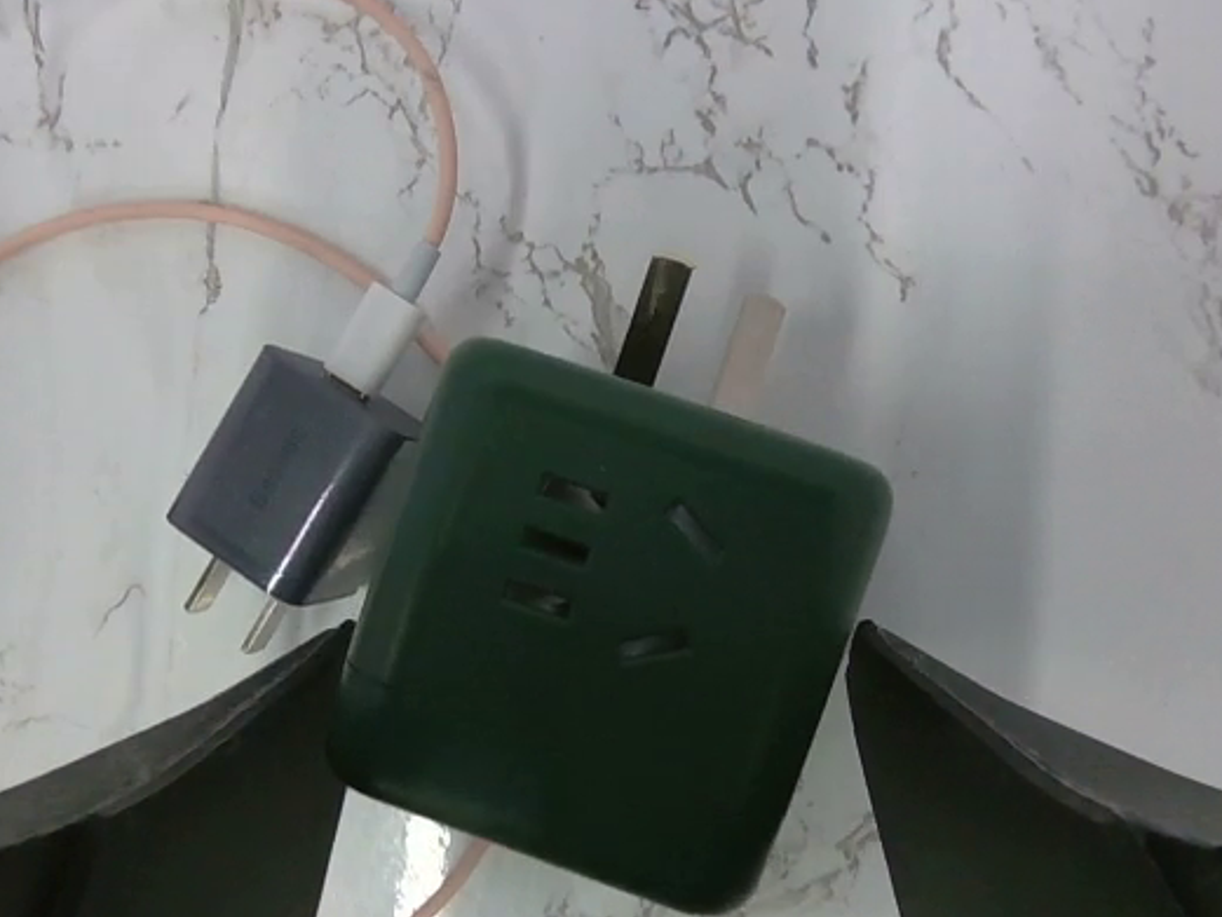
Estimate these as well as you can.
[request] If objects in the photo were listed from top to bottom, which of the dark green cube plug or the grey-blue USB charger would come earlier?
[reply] the grey-blue USB charger
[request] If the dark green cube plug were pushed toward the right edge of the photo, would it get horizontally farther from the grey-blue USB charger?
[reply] yes
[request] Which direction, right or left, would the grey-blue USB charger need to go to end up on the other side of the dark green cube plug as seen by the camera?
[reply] right
